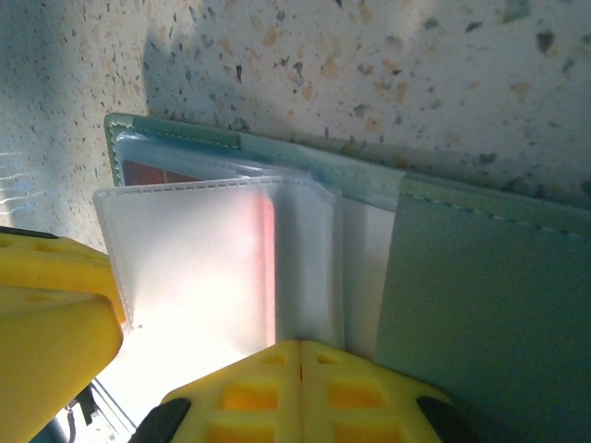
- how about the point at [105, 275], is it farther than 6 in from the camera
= no
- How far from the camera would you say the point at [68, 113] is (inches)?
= 6.1
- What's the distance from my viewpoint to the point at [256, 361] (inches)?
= 3.0
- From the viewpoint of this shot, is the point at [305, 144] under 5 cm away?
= no
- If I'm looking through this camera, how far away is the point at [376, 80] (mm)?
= 63
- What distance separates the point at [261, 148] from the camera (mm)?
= 81
